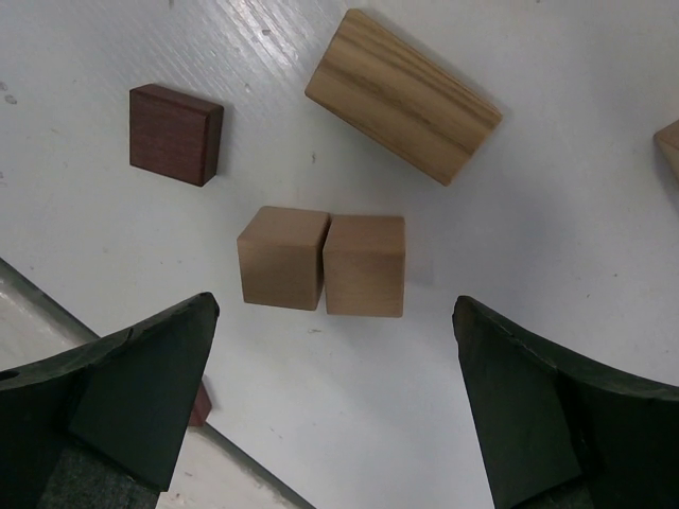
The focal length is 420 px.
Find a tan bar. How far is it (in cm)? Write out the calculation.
Pixel: (404, 95)
Edges: (327, 48), (477, 148)
Span in the image = sqrt((477 - 327)^2 + (148 - 48)^2) = 180 px
Physical span: about 5.9 cm
Depth = focal length * physical span / span in the image = 420 * 5.9 / 180 = 13.8 cm
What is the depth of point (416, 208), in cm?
16.9
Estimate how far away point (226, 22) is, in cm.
14.3
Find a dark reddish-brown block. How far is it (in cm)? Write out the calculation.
Pixel: (176, 136)
Edges: (160, 174), (184, 93)
Span in the image = sqrt((184 - 160)^2 + (174 - 93)^2) = 84 px
Physical span: about 3.2 cm
Depth = focal length * physical span / span in the image = 420 * 3.2 / 84 = 16.0 cm
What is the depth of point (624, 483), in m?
0.060
